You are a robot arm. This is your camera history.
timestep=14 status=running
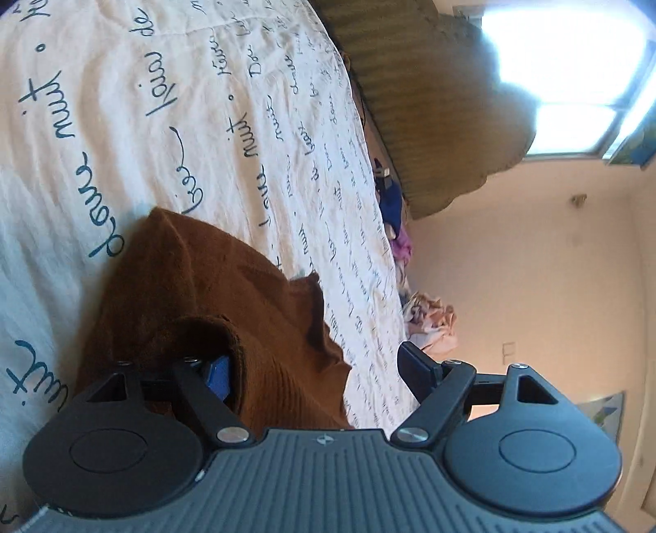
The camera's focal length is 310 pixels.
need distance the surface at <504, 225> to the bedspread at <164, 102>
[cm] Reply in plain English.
It's about 254 centimeters.
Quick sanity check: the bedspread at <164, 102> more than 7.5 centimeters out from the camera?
yep
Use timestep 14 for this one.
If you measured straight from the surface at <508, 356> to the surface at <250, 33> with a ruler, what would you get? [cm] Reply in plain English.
I'd say 249 centimeters.
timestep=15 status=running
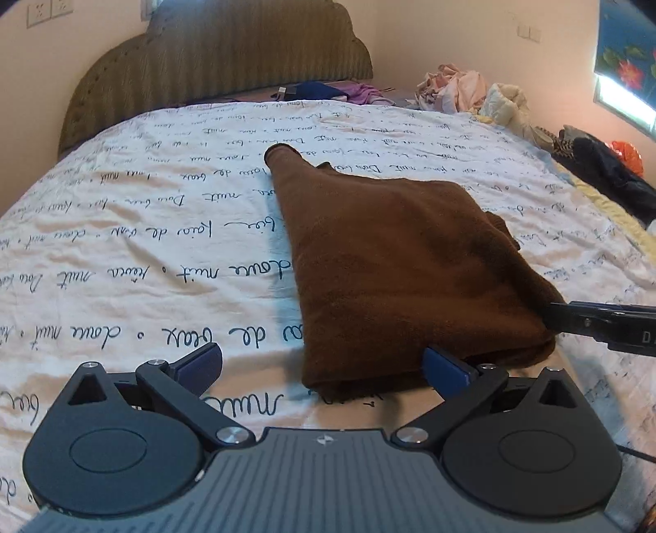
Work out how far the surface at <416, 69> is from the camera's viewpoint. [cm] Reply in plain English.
Close to 185 centimeters.
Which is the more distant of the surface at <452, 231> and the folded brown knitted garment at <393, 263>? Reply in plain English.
The surface at <452, 231> lies farther out.
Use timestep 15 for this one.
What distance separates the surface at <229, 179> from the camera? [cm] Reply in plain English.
36 centimeters or so.
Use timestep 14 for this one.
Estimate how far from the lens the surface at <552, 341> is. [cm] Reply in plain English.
Roughly 187 centimeters.
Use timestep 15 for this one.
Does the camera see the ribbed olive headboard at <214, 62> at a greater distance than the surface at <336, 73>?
nope
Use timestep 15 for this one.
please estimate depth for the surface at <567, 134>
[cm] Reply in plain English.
It's 88 centimeters away.
